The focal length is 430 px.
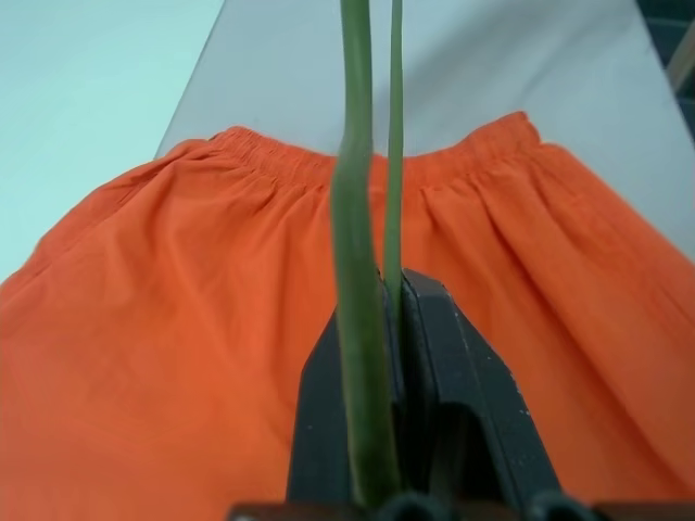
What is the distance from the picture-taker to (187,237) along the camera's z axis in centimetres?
23.7

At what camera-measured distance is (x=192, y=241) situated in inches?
9.31

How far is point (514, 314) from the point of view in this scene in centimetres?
20.1

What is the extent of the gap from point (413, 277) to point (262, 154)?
0.21 metres

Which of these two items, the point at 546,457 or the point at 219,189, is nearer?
the point at 546,457

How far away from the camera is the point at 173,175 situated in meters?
0.26

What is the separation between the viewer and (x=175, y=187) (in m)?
0.26

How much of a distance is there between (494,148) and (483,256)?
0.219 feet

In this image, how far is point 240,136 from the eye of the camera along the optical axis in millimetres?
277

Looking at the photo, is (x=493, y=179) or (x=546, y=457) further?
(x=493, y=179)

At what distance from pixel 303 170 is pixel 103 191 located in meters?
0.13

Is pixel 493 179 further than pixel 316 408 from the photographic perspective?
Yes

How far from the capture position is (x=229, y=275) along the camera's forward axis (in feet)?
0.75

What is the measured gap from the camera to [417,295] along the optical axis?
0.249ft

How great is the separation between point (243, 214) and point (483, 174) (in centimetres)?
13.7

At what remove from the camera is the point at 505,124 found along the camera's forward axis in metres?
0.24

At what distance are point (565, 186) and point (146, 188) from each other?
236mm

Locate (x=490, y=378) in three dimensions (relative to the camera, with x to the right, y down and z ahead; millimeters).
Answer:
(21, 18, 65)

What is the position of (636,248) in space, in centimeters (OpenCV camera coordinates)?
(13.5, -0.6, 20.0)

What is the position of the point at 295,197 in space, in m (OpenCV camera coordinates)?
(-0.031, -0.038, 0.255)
